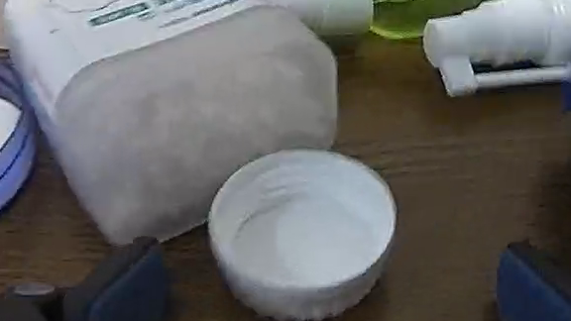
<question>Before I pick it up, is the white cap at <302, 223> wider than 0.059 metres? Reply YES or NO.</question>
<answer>NO</answer>
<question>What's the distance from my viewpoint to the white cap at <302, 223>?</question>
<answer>Looks like 16.5 centimetres.</answer>
